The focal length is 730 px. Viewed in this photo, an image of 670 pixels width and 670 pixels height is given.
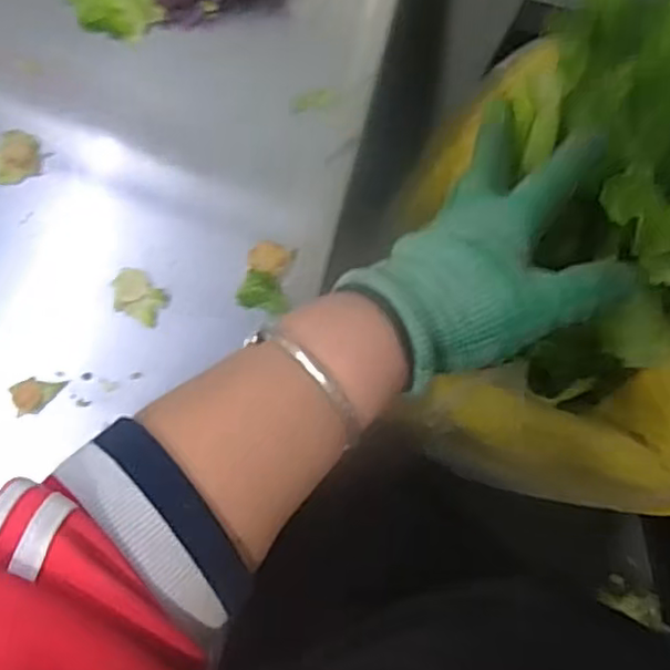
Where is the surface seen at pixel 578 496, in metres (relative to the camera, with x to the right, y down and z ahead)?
(0.210, 0.141, 0.664)

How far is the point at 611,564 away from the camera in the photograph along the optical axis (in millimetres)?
1282

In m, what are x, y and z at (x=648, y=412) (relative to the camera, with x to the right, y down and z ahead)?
(0.269, 0.067, 0.667)

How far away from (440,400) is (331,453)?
1.283 feet

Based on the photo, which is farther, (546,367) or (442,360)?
(546,367)

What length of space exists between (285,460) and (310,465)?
0.015 metres

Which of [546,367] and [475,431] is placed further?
[546,367]

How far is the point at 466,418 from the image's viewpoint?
662 millimetres

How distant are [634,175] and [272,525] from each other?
0.814 feet

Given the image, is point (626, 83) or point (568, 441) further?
point (568, 441)

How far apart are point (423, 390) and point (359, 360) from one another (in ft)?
1.254

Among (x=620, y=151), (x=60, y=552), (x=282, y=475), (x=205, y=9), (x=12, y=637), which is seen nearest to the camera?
(x=12, y=637)

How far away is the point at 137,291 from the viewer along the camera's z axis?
441 mm

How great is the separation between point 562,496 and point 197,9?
49.7 cm

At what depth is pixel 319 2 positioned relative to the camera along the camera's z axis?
512 millimetres

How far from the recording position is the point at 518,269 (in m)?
0.310

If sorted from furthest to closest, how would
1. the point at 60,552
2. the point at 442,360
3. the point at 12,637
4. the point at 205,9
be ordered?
the point at 205,9 → the point at 442,360 → the point at 60,552 → the point at 12,637

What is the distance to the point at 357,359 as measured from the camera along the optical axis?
28.7 cm

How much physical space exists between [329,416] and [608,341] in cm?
25.1

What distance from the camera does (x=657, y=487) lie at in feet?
2.148

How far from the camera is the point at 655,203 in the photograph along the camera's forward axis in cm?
40.3

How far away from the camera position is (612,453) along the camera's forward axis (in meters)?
0.652

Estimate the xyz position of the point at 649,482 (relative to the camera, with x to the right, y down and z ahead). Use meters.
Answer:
(0.265, 0.126, 0.654)
